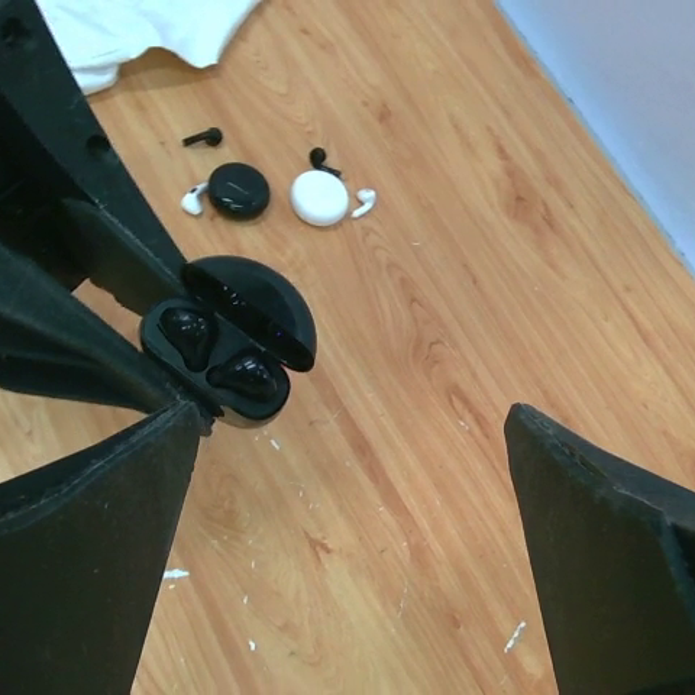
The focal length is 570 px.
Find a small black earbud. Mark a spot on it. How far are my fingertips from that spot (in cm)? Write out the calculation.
Where the fingertips would meet: at (350, 418), depth: about 14.9 cm
Small black earbud: at (187, 329), depth: about 15.9 cm
Ahead = object depth - fingertip depth = 15.9 - 14.9 = 1.0 cm
Right of the fingertips: about -4.7 cm
Down from the fingertips: about -2.4 cm
Distance = sqrt(ahead^2 + right^2 + down^2) = sqrt(1.0^2 + (-4.7)^2 + (-2.4)^2) = 5.4 cm
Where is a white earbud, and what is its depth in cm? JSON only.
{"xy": [191, 203], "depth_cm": 43.1}
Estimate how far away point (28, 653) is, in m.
0.078
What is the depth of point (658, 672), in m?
0.075
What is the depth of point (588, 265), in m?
0.567
